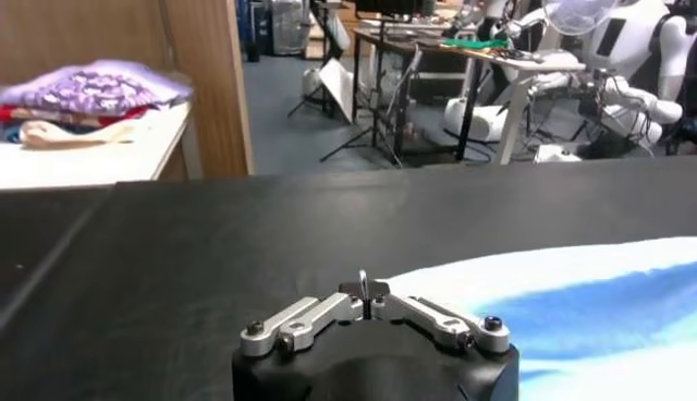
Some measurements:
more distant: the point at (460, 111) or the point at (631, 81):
point at (460, 111)
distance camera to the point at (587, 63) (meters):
1.76
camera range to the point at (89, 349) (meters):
0.27
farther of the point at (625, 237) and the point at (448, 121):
point at (448, 121)
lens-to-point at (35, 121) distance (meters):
0.59
